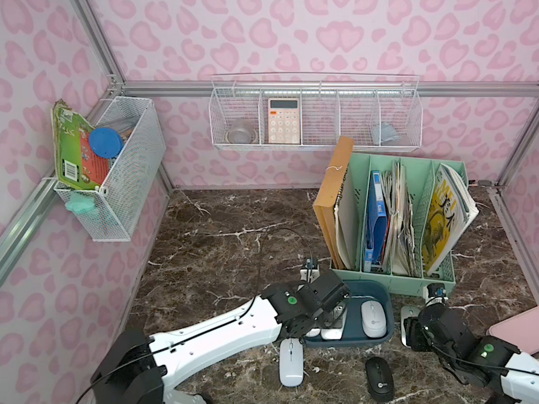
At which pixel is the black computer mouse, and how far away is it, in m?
(380, 382), 0.794 m
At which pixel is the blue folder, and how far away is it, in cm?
(377, 223), 86.9 cm
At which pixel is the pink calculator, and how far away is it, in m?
(284, 120), 0.959 m
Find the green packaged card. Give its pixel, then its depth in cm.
(77, 165), 70.5 cm
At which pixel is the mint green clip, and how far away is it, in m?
(79, 203), 0.642 m
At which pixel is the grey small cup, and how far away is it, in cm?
(388, 133), 102.2 cm
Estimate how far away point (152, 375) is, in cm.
43.5
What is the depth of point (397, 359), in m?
0.855
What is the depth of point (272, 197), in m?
1.211
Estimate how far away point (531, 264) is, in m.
1.062
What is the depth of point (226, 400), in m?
0.801
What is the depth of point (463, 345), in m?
0.632
